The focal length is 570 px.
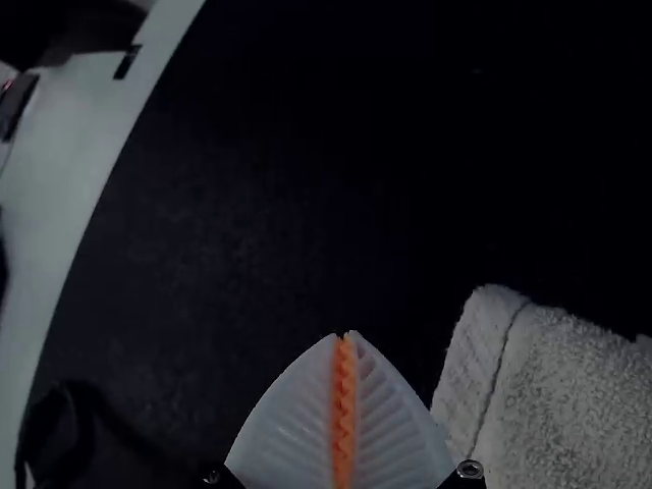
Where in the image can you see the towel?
(575, 392)

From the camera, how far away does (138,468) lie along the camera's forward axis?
0.314 m

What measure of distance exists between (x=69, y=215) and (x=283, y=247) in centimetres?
37.5

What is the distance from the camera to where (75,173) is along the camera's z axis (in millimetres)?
577

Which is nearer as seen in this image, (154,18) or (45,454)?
(45,454)

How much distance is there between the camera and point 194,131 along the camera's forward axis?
14.80 inches

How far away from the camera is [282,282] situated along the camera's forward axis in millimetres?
273

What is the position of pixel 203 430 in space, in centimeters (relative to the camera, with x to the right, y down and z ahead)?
(-7.0, 9.4, 28.2)

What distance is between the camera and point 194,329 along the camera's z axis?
31.0cm

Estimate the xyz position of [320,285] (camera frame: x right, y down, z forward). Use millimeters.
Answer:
(-6, 14, 256)

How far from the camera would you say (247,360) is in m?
0.274

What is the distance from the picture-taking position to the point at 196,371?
0.299m

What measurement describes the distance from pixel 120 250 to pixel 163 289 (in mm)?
83

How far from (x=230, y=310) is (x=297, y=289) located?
1.91 inches

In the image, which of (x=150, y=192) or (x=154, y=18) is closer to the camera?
(x=150, y=192)

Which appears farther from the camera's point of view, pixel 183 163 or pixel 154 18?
pixel 154 18

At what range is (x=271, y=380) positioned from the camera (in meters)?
0.259

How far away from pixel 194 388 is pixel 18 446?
30.4 cm
